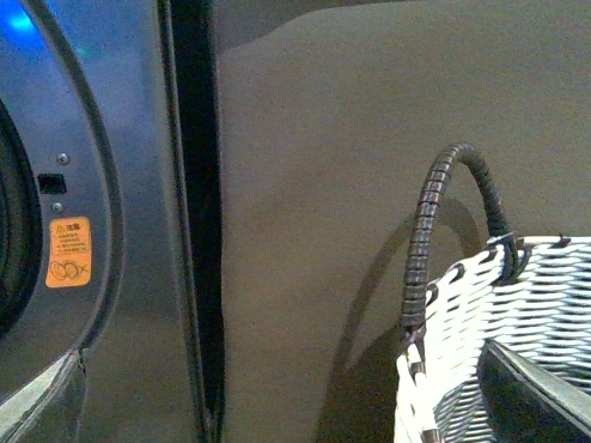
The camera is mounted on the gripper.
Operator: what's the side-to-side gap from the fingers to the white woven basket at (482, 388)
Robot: Right: 4.5 centimeters.
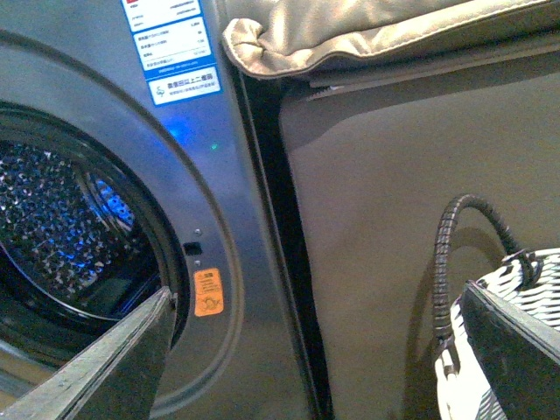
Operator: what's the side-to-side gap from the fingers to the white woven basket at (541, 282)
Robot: Right: 23.5 centimeters.
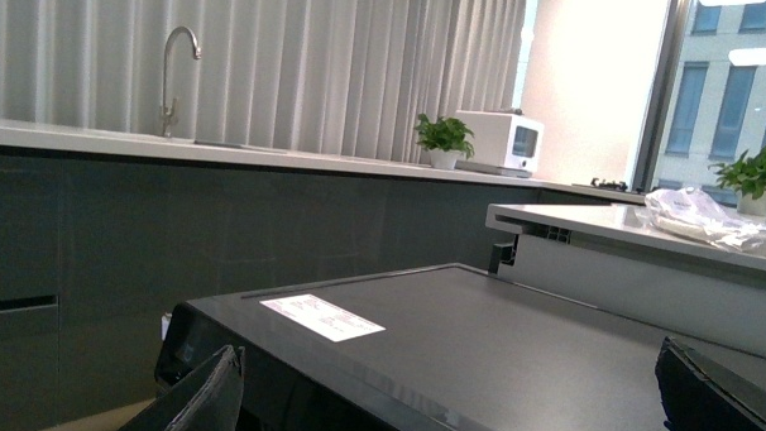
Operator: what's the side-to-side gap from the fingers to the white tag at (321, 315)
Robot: Left: 8.7 centimeters.
